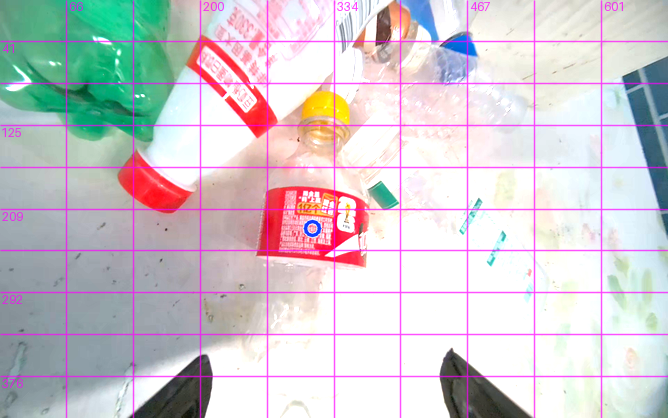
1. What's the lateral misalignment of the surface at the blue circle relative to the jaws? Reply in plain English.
The left-right offset of the surface at the blue circle with respect to the end effector is 0.5 cm to the left.
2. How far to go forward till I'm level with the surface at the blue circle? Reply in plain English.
The along-axis distance from the fingertips to the surface at the blue circle works out to 3.3 cm.
